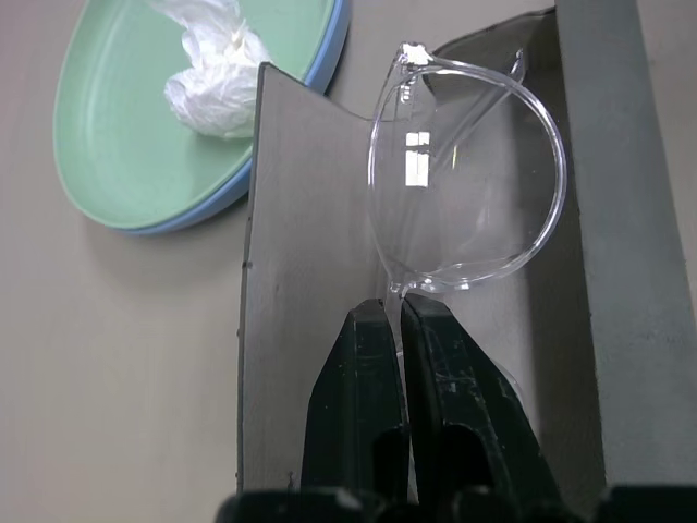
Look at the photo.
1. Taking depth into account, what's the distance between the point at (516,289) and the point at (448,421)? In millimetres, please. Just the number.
74
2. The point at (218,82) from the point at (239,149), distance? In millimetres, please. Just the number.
35
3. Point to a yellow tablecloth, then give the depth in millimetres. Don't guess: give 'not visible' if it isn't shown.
not visible
